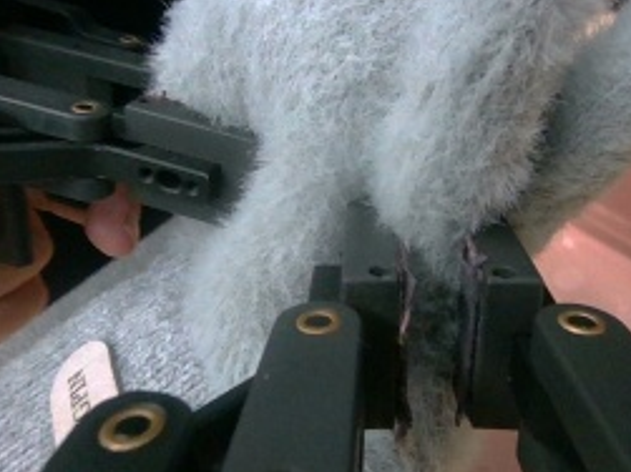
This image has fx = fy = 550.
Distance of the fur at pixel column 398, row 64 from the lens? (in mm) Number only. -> 107
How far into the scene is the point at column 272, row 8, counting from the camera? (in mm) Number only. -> 116
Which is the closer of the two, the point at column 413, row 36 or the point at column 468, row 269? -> point at column 468, row 269
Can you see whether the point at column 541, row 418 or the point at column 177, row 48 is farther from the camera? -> point at column 177, row 48
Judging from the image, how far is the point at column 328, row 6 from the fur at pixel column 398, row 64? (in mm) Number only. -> 19
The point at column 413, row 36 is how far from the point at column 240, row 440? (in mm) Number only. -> 82
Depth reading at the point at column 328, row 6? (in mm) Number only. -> 110
